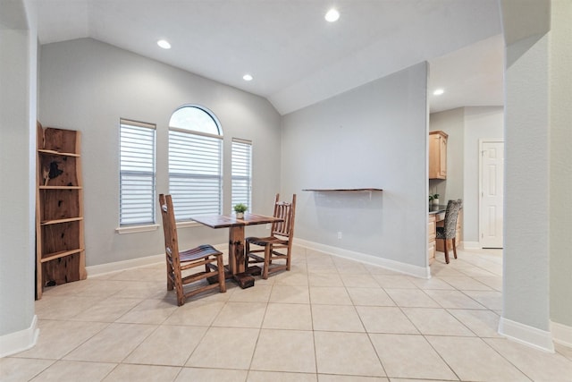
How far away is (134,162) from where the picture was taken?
3236 millimetres

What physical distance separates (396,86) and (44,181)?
15.1 ft

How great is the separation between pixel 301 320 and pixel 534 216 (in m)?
1.94

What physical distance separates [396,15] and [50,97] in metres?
4.15

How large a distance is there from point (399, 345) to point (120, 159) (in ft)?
12.5

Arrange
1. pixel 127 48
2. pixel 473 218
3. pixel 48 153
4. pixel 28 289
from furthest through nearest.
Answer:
pixel 473 218 > pixel 127 48 > pixel 48 153 > pixel 28 289

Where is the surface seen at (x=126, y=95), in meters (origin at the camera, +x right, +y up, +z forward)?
(-2.27, 1.36, 3.14)

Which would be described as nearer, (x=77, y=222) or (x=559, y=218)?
(x=559, y=218)

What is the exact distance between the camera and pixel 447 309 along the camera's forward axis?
6.93 ft

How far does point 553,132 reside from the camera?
1.72 metres

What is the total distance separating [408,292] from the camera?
2455 mm

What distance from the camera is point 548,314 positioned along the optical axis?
5.15 ft

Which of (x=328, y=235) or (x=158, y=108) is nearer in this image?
(x=158, y=108)

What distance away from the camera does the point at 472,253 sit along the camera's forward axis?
4.05 meters

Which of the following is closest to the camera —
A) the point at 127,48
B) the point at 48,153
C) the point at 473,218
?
the point at 48,153

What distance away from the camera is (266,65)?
11.5 feet

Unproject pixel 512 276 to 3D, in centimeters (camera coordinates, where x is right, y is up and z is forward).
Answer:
(173, -66, 169)

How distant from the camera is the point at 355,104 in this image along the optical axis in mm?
3654

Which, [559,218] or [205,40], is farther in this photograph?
[205,40]

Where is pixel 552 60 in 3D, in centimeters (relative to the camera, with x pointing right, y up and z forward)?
(209, 102, 173)

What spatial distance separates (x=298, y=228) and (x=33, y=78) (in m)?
4.05

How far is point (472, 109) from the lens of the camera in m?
4.36

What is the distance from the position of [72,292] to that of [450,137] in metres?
6.50
